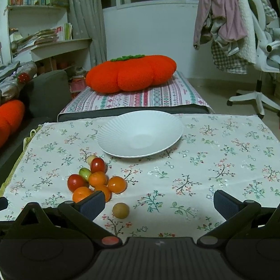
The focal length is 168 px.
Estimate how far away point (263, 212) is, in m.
0.072
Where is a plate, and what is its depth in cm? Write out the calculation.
Pixel: (139, 136)
Edges: (97, 141), (183, 126)
Size in pixels = sqrt((183 - 97)**2 + (141 - 126)**2) = 87 px
Actual size ~ 20.9 cm
Depth = focal length * actual size / size in pixels = 168 * 20.9 / 87 = 40.4 cm
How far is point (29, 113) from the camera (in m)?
0.560
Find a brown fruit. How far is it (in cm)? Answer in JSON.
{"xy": [120, 210], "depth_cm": 25.6}
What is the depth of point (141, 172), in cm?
34.0
